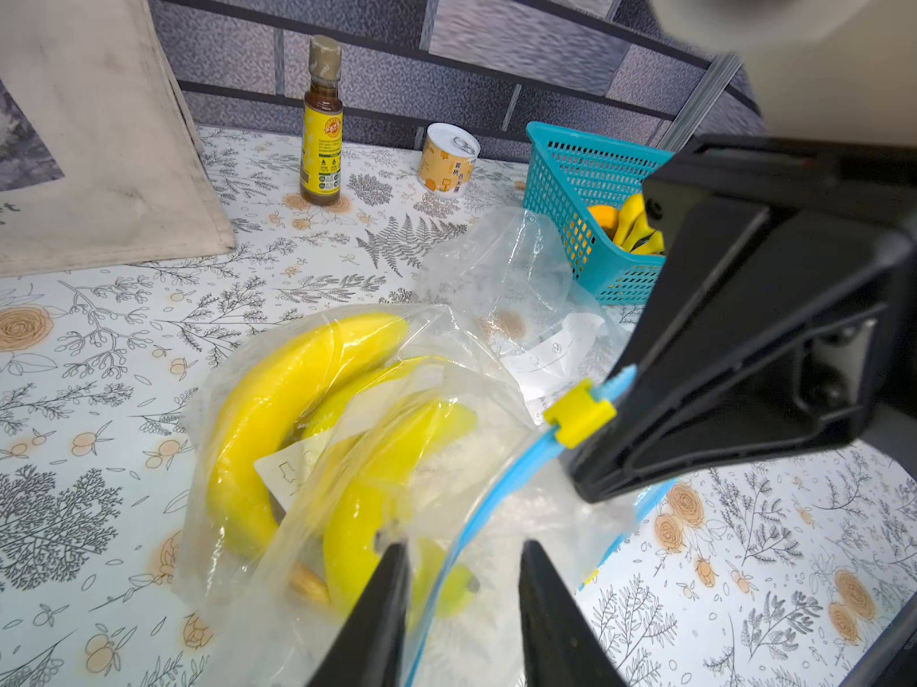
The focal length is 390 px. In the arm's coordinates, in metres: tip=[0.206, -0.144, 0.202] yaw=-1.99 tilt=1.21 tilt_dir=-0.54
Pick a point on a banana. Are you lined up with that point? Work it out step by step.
Banana: pixel (351, 344)
Where the gripper would land if it went straight down: (361, 645)
Gap right in the image: about -0.040 m
Gap up in the image: about 0.124 m
Image right, in the arm's axes = (cos(yaw), sin(yaw)) = (cos(-1.99), sin(-1.99)) = (-0.407, -0.913)
Image up, in the arm's axes = (-sin(yaw), cos(yaw)) = (0.913, -0.407)
Move = gap right * image right + gap up * image up = -0.040 * (-0.407, -0.913) + 0.124 * (0.913, -0.407) = (0.129, -0.014) m
New position = tip + move = (0.206, -0.144) + (0.129, -0.014) = (0.335, -0.158) m
Distance to move = sqrt(0.129^2 + (-0.014)^2) = 0.130 m
Lined up (within 0.02 m)? 0.130 >= 0.02, so no
